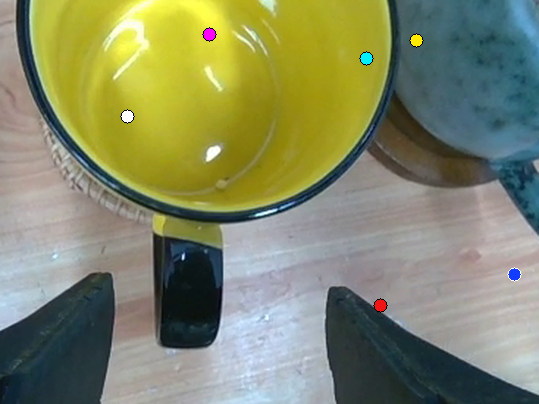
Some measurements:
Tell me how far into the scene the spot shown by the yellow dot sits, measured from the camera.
Roughly 18.9 cm.
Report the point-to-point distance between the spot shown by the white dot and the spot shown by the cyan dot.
Approximately 9.1 cm.
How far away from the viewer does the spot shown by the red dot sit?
It's 23.9 cm away.
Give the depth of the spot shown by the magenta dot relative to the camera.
It's 20.0 cm away.
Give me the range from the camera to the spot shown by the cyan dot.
15.0 cm from the camera.
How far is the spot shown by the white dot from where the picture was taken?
Roughly 20.1 cm from the viewpoint.
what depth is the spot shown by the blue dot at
About 25.7 cm from the camera.
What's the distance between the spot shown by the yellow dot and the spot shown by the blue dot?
12.3 cm
